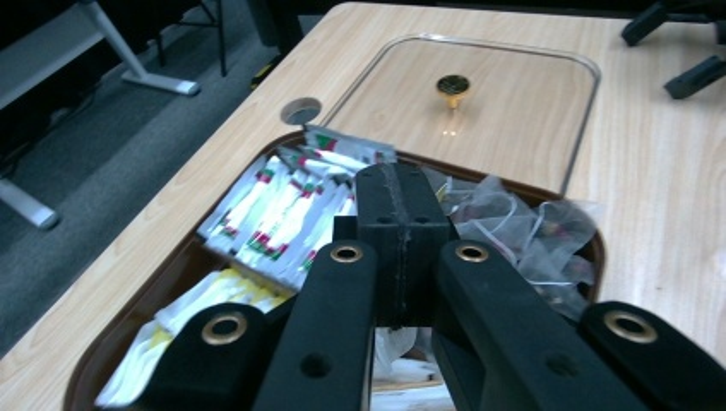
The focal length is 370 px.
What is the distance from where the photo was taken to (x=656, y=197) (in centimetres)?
29.3

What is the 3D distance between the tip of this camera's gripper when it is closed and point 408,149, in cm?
26.9

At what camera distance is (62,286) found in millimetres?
1231

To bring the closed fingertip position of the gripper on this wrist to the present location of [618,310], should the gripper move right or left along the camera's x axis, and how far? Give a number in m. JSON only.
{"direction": "right", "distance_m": 0.038}

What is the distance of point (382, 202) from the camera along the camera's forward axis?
100mm

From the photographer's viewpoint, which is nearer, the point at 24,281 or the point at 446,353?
the point at 446,353

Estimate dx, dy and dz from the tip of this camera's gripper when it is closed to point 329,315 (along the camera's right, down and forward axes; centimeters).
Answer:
(-1.0, 2.3, -4.7)

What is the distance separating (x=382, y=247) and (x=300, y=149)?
214 millimetres

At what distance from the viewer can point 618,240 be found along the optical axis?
0.278 m

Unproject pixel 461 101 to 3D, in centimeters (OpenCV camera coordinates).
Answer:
(10.5, -11.1, 39.7)

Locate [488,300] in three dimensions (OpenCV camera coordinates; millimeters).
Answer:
(22, 16, 64)

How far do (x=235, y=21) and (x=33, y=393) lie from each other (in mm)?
2287

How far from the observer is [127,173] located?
150.9 centimetres

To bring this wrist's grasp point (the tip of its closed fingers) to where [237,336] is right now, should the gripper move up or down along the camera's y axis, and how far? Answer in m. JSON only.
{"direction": "down", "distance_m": 0.025}

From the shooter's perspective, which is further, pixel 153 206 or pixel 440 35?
pixel 440 35

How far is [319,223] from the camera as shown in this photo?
25.1 cm

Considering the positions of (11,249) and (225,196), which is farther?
(11,249)

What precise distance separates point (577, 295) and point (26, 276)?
169.1cm

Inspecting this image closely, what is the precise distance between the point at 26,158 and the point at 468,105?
2.113 metres

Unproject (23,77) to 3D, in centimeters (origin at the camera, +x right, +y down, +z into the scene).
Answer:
(-151.6, -57.1, 164.7)

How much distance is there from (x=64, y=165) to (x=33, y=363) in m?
1.709

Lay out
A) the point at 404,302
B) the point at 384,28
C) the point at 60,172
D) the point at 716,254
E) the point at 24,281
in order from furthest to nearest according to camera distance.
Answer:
the point at 60,172
the point at 24,281
the point at 384,28
the point at 716,254
the point at 404,302

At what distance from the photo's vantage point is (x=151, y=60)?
80.91 inches

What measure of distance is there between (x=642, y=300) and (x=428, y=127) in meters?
0.231

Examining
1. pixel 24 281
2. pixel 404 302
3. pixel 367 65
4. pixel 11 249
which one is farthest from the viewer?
pixel 11 249

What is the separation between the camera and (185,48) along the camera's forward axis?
2.064 meters

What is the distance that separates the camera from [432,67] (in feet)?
1.448
